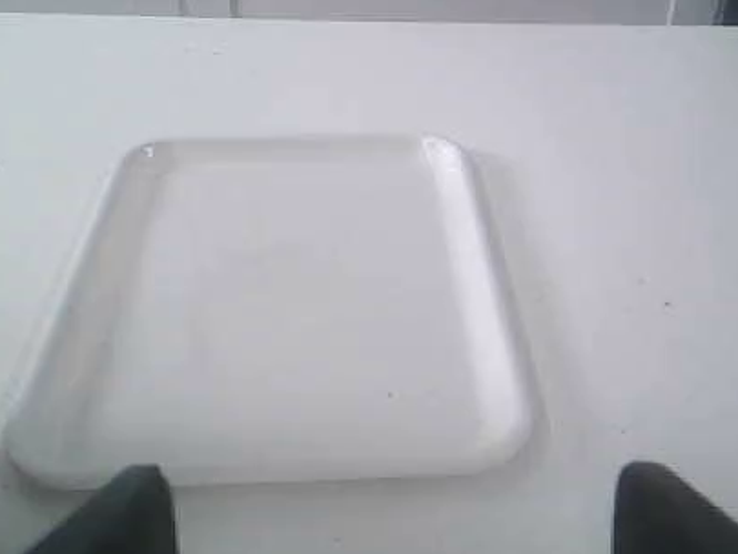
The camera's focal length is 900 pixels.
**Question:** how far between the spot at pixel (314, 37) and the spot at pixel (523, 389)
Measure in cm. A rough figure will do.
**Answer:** ~40 centimeters

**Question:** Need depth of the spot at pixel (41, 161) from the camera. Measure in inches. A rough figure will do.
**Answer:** ~20 inches

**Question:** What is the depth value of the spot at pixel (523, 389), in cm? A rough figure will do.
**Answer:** ~35 centimeters

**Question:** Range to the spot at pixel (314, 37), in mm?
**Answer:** ~677 millimeters

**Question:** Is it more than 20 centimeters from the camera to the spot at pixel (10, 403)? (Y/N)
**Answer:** Y

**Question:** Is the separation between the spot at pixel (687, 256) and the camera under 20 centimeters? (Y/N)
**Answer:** N

